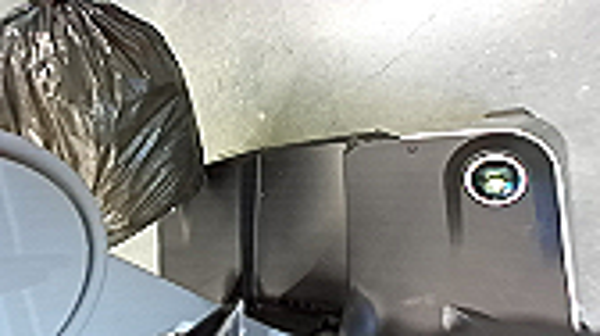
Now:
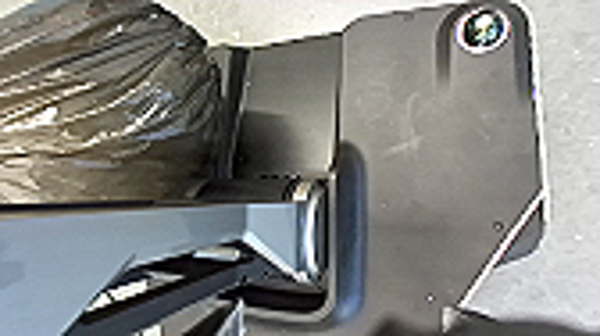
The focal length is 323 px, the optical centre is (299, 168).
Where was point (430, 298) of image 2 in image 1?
out of view
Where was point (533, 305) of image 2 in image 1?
out of view
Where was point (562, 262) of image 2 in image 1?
out of view
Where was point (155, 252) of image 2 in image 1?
out of view
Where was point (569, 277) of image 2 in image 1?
out of view
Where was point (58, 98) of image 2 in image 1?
out of view
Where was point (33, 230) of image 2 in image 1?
out of view
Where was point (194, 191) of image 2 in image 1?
out of view
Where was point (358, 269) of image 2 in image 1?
out of view
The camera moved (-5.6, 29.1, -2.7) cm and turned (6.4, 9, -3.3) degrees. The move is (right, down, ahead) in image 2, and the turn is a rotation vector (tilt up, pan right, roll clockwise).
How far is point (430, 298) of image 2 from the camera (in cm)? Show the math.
Match in image 1: out of view, so can't triangulate
Depth ≈ 34.7 cm
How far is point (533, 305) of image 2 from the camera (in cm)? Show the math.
Match in image 1: out of view, so can't triangulate
Depth ≈ 56.0 cm
